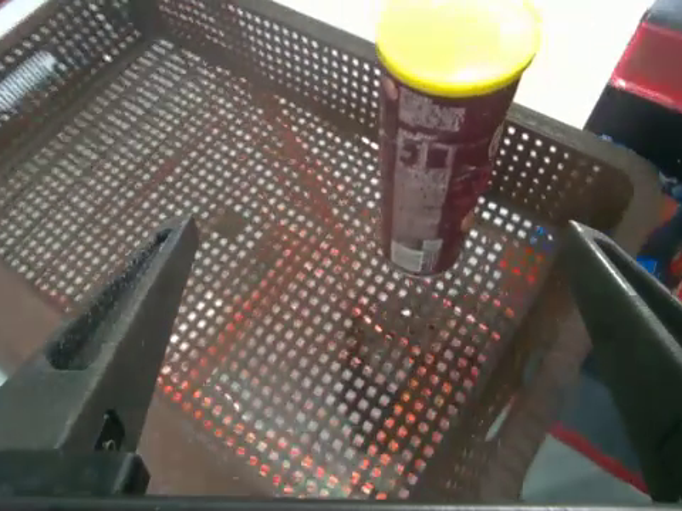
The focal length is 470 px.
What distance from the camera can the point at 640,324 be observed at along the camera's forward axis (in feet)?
0.308

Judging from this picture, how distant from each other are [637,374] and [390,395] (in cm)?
26.2

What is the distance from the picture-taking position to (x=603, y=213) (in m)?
0.335

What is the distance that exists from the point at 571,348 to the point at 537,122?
168 millimetres

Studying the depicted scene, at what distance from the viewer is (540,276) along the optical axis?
1.201 ft

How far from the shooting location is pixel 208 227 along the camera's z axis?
1.336ft

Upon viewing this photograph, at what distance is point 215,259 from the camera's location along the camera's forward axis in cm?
39.7

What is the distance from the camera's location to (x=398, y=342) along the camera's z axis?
35.9 cm

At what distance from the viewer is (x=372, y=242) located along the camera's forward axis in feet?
1.278

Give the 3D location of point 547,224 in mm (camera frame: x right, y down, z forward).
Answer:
(168, -25, 377)

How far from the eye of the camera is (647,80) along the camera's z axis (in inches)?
12.28

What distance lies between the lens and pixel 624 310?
0.327 ft

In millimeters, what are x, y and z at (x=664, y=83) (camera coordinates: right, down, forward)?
(215, -115, 307)

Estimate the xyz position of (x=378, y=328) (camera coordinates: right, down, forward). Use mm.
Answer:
(30, 57, 364)

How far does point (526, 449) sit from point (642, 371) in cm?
17.7
